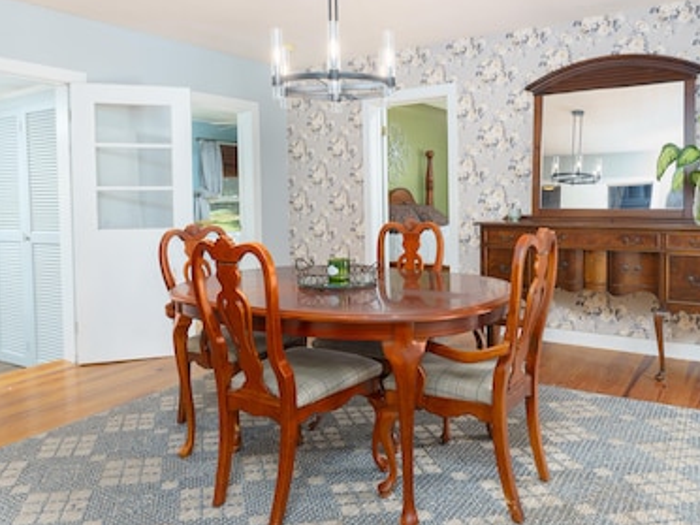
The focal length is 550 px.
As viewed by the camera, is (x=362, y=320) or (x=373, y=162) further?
(x=373, y=162)

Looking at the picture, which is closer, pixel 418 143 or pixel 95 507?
pixel 95 507

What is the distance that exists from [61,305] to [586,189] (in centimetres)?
386

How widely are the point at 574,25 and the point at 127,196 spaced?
10.9ft

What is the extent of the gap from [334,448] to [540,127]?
2563 millimetres

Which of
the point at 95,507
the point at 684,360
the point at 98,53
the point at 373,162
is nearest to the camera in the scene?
the point at 95,507

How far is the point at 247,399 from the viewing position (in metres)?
1.98

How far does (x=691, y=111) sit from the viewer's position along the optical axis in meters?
3.09

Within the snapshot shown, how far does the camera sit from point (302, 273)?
8.17 ft

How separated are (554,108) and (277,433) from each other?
2.72 meters

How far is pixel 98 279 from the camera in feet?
13.2

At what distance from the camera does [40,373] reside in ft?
12.9

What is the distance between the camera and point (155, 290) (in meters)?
4.10

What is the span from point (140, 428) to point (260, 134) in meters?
2.89

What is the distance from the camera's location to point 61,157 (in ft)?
13.1

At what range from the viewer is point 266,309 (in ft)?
5.94

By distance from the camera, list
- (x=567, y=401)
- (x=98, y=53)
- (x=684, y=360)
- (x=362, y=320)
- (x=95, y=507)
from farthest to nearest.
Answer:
(x=98, y=53), (x=684, y=360), (x=567, y=401), (x=95, y=507), (x=362, y=320)

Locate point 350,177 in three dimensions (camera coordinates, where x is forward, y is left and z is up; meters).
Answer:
(4.84, -0.03, 0.75)

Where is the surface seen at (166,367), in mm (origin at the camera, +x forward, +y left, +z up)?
(3854, 1139, -655)

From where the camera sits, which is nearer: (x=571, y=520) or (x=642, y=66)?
(x=571, y=520)

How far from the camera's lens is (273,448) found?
249 cm

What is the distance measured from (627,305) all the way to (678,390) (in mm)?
795

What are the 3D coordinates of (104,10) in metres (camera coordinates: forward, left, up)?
(3.67, 1.54, 1.62)
